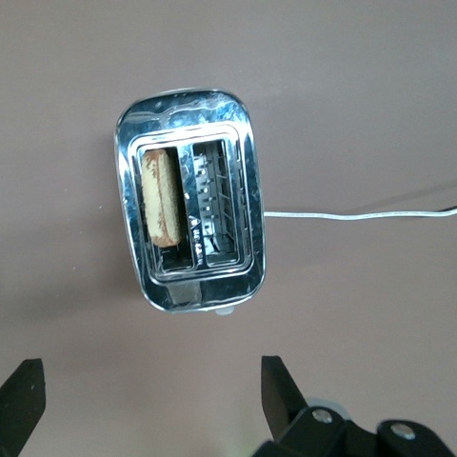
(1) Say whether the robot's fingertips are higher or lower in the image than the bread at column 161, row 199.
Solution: lower
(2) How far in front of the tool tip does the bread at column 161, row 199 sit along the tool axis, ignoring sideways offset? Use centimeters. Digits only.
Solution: 25.4
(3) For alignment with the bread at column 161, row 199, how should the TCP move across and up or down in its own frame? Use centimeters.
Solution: 0.5 to the left, 6.5 up
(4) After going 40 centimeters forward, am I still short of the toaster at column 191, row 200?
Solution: nope
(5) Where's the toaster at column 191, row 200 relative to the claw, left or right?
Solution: right
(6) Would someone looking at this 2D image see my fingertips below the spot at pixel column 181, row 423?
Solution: nope
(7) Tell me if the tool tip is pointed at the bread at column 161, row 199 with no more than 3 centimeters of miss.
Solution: nope
